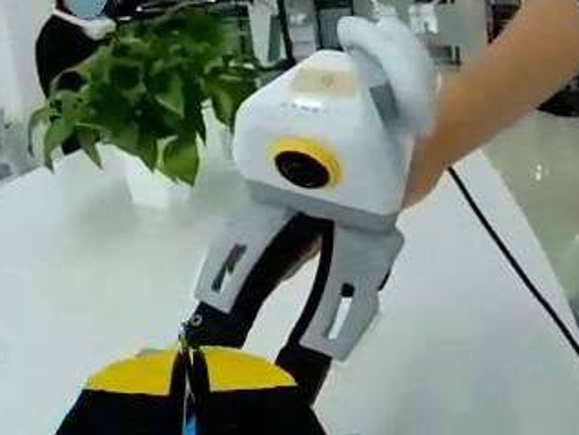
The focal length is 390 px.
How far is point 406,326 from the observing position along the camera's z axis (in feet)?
1.171

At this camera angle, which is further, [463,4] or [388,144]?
[463,4]

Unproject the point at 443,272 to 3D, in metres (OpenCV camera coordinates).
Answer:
(0.185, 0.066, 0.429)

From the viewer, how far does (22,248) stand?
51.0 cm

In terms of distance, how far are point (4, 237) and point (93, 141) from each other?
0.822 ft

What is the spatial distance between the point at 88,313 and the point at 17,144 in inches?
99.85

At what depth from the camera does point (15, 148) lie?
216.7 cm

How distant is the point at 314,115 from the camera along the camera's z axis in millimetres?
132

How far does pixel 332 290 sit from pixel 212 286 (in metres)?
0.057

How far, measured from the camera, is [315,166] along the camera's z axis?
0.466 feet

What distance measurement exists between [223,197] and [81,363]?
40.9 centimetres

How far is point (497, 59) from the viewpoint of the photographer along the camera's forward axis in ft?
0.669

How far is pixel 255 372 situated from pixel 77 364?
30.1cm

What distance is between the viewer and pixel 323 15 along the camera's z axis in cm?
515.5

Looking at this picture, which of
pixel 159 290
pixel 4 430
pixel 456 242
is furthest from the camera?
pixel 456 242

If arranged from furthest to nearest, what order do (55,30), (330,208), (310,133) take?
(55,30)
(330,208)
(310,133)

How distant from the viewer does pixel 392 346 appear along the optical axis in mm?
335

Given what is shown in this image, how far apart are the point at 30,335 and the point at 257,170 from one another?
34.8 centimetres

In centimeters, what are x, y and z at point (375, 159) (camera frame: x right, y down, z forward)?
(3.3, -2.1, 14.0)

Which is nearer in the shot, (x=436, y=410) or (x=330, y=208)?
(x=330, y=208)

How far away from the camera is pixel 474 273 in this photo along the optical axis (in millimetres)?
419

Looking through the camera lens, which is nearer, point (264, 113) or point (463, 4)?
point (264, 113)

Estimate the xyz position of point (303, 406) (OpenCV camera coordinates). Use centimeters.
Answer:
(0.5, 4.2, 7.9)
